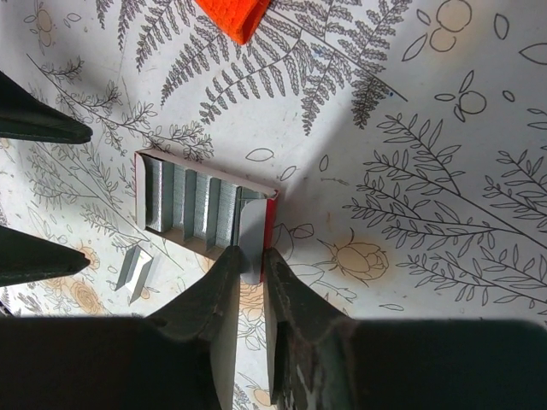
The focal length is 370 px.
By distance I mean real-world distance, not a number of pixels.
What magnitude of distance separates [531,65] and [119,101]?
0.510 ft

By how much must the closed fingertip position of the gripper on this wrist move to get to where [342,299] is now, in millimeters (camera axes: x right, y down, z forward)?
(37, 18, 3)

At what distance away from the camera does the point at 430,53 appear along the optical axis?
0.355 ft

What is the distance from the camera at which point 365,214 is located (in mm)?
134

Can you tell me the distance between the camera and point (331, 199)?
0.14 m

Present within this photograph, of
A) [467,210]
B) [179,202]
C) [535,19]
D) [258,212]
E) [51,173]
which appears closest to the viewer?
[535,19]

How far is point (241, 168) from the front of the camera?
0.15 meters

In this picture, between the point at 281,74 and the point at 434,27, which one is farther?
the point at 281,74

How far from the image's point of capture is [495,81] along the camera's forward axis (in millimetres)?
104

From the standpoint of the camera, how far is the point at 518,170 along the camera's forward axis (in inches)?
4.28

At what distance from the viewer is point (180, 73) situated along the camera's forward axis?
0.15 m

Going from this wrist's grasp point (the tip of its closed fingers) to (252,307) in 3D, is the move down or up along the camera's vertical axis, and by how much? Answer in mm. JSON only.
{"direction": "down", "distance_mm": 29}

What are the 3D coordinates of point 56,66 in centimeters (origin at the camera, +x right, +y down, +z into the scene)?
(-10.9, -7.0, 17.9)

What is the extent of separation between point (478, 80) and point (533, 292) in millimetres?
68

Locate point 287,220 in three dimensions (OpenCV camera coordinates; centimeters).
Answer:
(0.5, 0.6, 15.0)

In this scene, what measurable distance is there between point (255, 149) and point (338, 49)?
0.155 ft

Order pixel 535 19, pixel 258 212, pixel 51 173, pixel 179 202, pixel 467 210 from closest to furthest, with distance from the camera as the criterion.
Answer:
1. pixel 535 19
2. pixel 467 210
3. pixel 258 212
4. pixel 179 202
5. pixel 51 173

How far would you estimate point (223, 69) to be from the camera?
139mm

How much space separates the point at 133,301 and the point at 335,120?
0.16 meters

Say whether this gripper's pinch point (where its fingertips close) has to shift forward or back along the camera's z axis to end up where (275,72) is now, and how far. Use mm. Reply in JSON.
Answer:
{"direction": "back", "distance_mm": 18}

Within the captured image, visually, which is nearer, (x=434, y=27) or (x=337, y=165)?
(x=434, y=27)

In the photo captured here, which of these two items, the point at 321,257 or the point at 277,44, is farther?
the point at 321,257

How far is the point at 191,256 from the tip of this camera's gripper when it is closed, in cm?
4.8

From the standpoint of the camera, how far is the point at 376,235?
0.444ft

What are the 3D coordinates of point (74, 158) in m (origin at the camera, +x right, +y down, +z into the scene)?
(-0.110, -0.026, 0.198)

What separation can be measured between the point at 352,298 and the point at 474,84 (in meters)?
0.09

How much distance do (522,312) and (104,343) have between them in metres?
0.13
